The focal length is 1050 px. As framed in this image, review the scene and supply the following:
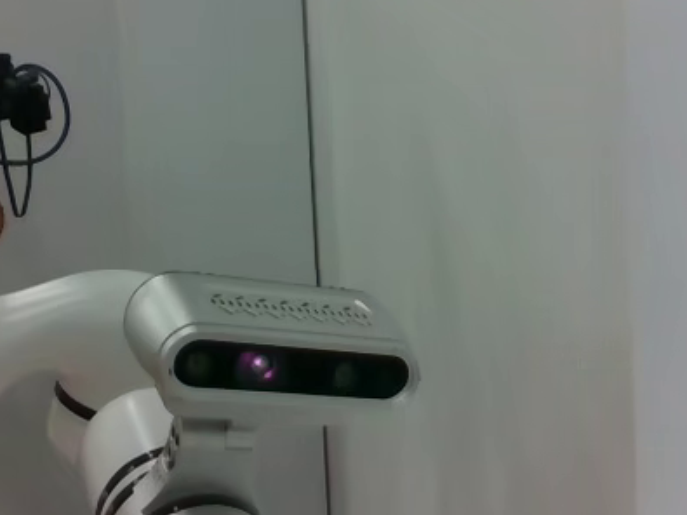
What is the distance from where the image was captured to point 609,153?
1178 mm

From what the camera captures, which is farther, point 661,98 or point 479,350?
point 479,350

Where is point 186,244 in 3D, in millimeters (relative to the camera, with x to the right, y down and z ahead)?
(-309, -26, 2069)

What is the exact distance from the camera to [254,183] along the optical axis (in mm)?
2084

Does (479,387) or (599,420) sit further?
(479,387)

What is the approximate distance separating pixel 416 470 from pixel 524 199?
23.18 inches

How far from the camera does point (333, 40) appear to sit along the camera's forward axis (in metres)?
1.95

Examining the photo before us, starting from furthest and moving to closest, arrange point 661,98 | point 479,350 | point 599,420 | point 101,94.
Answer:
1. point 101,94
2. point 479,350
3. point 599,420
4. point 661,98

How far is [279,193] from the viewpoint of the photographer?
6.876 feet

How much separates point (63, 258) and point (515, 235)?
0.99m

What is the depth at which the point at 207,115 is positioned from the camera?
205.2 cm

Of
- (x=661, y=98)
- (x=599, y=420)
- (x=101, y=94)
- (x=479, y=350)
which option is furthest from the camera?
(x=101, y=94)

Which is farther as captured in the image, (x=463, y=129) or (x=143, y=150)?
(x=143, y=150)

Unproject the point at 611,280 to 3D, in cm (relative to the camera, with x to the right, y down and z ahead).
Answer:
(29.9, 2.6, 118.6)

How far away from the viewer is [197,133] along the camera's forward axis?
6.732 feet

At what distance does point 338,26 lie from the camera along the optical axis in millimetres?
1921

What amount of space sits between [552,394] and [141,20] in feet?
3.72

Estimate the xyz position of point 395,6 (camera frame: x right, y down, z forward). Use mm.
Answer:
(83, -402, 1683)

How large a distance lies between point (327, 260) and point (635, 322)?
4.209 ft

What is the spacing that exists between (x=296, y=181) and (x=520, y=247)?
80.6cm

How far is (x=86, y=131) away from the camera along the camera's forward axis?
6.578 feet

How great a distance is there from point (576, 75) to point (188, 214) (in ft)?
3.35

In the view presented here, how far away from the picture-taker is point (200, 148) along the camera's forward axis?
2057mm
